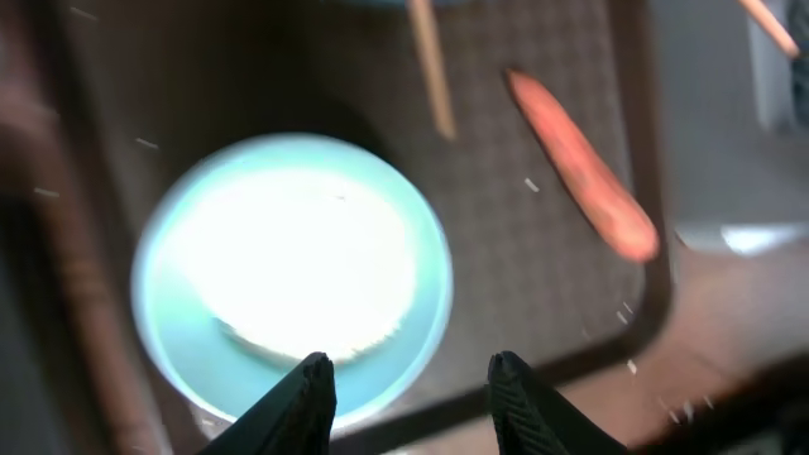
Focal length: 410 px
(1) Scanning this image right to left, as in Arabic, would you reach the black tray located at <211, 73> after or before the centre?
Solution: After.
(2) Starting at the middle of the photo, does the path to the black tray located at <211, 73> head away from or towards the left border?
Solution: Towards.
